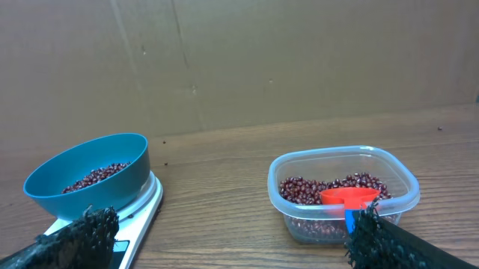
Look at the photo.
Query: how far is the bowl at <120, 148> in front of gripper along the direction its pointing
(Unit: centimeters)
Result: 31.1
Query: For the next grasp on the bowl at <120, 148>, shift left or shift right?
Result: left
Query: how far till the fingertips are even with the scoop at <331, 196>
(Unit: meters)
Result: 0.154
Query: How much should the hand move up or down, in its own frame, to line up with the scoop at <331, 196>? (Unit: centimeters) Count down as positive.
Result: 11.3
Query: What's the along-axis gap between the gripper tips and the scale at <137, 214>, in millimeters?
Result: 199
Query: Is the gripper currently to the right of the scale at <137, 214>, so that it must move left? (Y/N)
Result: Y
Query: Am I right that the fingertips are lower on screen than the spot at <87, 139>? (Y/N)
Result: Y
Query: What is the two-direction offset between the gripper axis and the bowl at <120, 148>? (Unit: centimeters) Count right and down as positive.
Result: -21.2, 13.4
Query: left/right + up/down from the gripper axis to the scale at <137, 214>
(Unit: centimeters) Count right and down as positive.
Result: -14.7, 18.2
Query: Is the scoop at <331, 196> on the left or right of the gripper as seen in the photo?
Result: right
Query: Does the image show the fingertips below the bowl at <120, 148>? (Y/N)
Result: Y
